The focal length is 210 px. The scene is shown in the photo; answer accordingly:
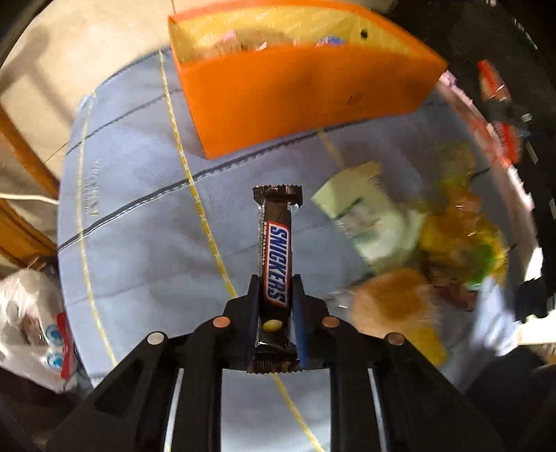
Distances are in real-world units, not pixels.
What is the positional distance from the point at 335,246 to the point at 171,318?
17.9 centimetres

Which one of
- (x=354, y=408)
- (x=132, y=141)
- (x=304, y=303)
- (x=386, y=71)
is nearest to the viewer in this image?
(x=354, y=408)

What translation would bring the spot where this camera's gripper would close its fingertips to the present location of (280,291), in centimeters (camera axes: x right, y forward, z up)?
(0.2, -2.2, 0.4)

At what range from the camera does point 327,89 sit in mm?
175

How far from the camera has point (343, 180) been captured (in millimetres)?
198

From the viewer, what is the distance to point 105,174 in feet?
0.696

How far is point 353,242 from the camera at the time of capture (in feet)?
0.681

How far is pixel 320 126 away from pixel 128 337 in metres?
0.334

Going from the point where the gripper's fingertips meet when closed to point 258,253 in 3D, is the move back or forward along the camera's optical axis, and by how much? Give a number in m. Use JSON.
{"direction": "forward", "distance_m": 0.073}

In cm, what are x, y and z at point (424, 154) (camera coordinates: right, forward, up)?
(23.2, 25.9, 12.1)

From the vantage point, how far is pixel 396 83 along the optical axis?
18.4 centimetres

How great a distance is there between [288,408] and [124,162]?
0.349 metres

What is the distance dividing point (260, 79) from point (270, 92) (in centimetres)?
2.1

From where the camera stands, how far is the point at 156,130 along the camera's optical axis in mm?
234

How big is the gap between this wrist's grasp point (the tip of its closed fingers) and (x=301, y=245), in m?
0.084

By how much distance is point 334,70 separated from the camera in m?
0.149

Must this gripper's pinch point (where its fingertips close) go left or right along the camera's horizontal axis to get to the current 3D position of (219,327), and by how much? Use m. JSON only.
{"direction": "left", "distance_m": 0.021}

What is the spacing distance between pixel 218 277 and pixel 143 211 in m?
0.115

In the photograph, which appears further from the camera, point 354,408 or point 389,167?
point 389,167

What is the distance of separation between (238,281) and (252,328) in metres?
0.121

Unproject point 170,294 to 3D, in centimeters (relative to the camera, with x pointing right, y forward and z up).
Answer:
(-10.4, 18.5, -6.2)

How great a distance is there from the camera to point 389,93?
203mm

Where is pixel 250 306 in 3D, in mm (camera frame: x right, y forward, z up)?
(-11, 88, -32)

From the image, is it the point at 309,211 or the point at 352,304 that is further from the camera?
the point at 309,211

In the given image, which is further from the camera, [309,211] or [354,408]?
[309,211]

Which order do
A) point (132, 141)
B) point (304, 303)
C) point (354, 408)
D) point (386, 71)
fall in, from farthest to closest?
point (132, 141) → point (386, 71) → point (304, 303) → point (354, 408)

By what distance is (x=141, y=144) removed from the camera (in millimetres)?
227
